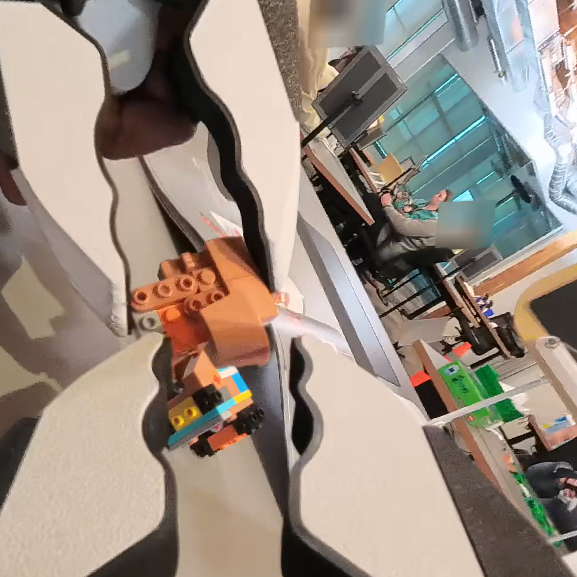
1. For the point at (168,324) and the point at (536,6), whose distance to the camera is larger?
The point at (536,6).
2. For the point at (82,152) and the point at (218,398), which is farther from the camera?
The point at (218,398).
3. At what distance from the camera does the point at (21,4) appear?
12.7 centimeters.
